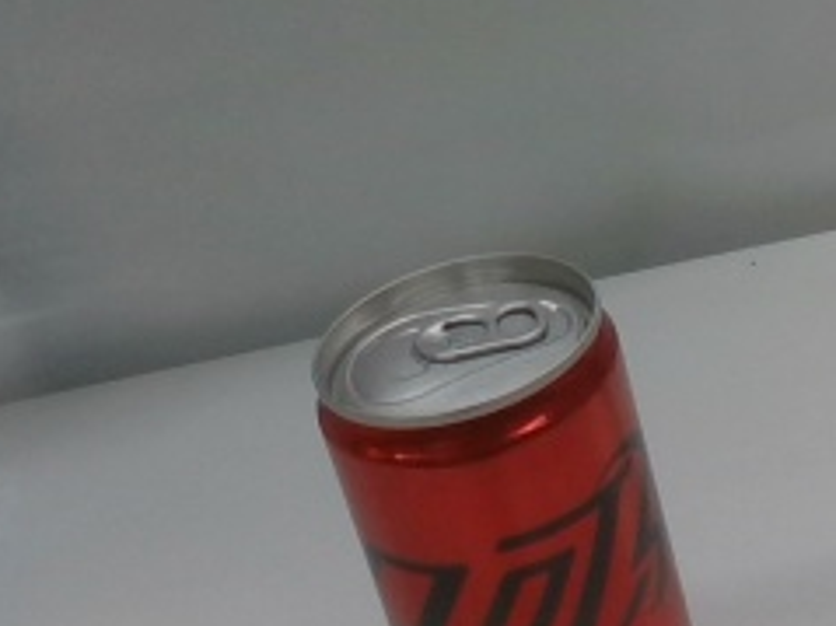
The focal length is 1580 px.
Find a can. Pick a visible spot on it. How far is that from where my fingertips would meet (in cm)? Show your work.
Where the fingertips would meet: at (557, 591), depth ≈ 11.9 cm
Can: at (473, 400), depth ≈ 26.0 cm
Forward = object depth − fingertip depth = 26.0 − 11.9 = 14.1 cm
Right of the fingertips ≈ -0.5 cm
Down from the fingertips ≈ 0.7 cm
Total distance = √(forward² + right² + down²) = √(14.1² + (-0.5)² + 0.7²) = 14.1 cm
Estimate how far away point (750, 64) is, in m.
0.600
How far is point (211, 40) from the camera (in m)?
0.588
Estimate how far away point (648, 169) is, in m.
0.617
